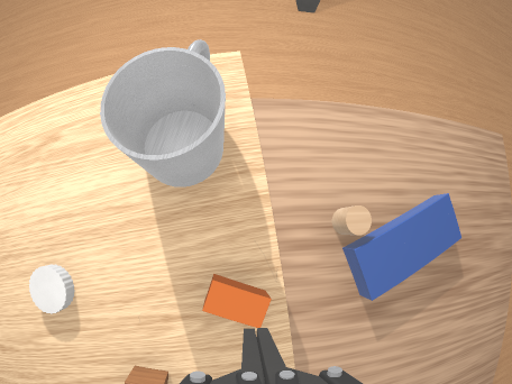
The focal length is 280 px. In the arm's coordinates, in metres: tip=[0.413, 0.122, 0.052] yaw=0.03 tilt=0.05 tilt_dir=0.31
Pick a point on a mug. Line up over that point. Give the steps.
Mug: pixel (167, 113)
Where the gripper would land: (239, 290)
Error right in the image ≈ -0.072 m
Error up in the image ≈ 0.173 m
Image right, in the arm's axes = (cos(yaw), sin(yaw)) = (cos(0.03), sin(0.03)) = (1.000, 0.030)
Image up, in the arm's axes = (-sin(yaw), cos(yaw)) = (-0.030, 1.000)
Move = error right × image right + error up × image up = -0.072 × (1.000, 0.030) + 0.173 × (-0.030, 1.000) = (-0.077, 0.171) m
Target = tip + move = (0.413, 0.122) + (-0.077, 0.171) = (0.336, 0.293) m
Length of the move = √((-0.077)² + 0.171²) = 0.188 m
Lined up already (within 0.02 m)? 0.188 ≥ 0.02, so no
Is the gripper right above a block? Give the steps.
Block: pixel (236, 301)
Where the gripper would land: (239, 290)
Error right in the image ≈ -0.002 m
Error up in the image ≈ -0.010 m
Image right, in the arm's axes = (cos(yaw), sin(yaw)) = (cos(0.03), sin(0.03)) = (1.000, 0.030)
Image up, in the arm's axes = (-sin(yaw), cos(yaw)) = (-0.030, 1.000)
Move = error right × image right + error up × image up = -0.002 × (1.000, 0.030) + (-0.010) × (-0.030, 1.000) = (-0.002, -0.010) m
Target = tip + move = (0.413, 0.122) + (-0.002, -0.010) = (0.411, 0.112) m
Length of the move = √((-0.002)² + (-0.010)²) = 0.010 m
Lined up (within 0.02 m)? 0.010 < 0.02, so yes
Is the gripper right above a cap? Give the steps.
Cap: pixel (52, 289)
Where the gripper would land: (239, 290)
Error right in the image ≈ -0.196 m
Error up in the image ≈ -0.009 m
Image right, in the arm's axes = (cos(yaw), sin(yaw)) = (cos(0.03), sin(0.03)) = (1.000, 0.030)
Image up, in the arm's axes = (-sin(yaw), cos(yaw)) = (-0.030, 1.000)
Move = error right × image right + error up × image up = -0.196 × (1.000, 0.030) + (-0.009) × (-0.030, 1.000) = (-0.196, -0.015) m
Target = tip + move = (0.413, 0.122) + (-0.196, -0.015) = (0.217, 0.107) m
Length of the move = √((-0.196)² + (-0.015)²) = 0.197 m
Lined up (within 0.02 m)? 0.197 ≥ 0.02, so no
